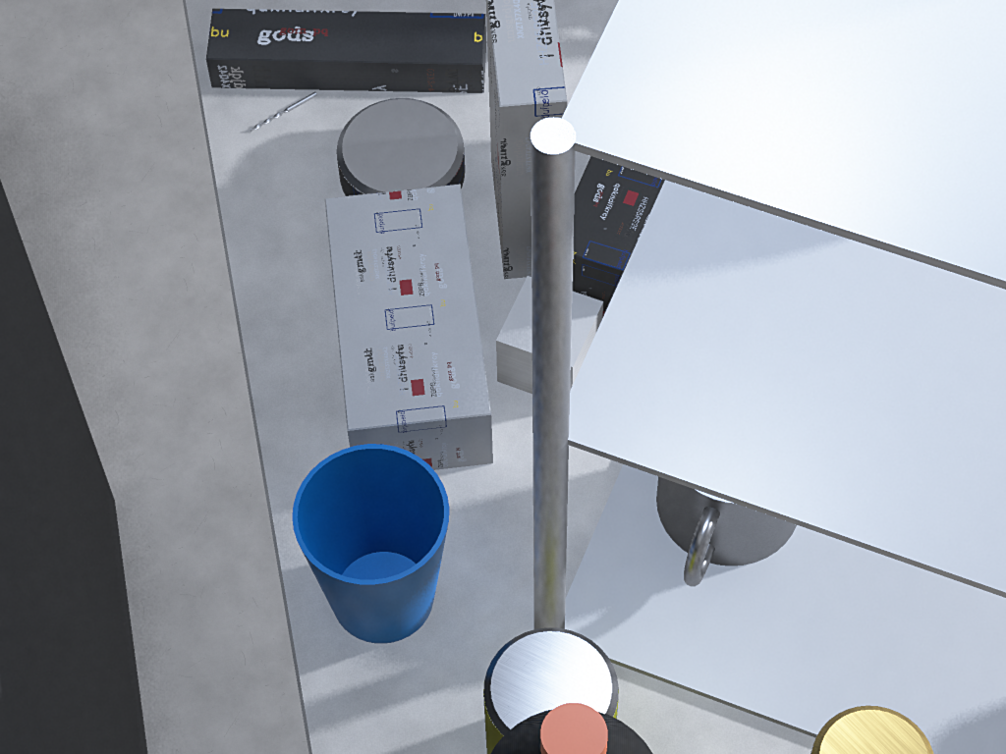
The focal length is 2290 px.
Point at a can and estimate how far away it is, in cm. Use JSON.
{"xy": [545, 678], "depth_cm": 125.0}
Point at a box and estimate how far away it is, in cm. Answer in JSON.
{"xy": [347, 50], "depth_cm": 156.5}
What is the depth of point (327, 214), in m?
1.460
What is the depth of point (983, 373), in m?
1.169
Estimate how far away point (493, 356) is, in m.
1.481
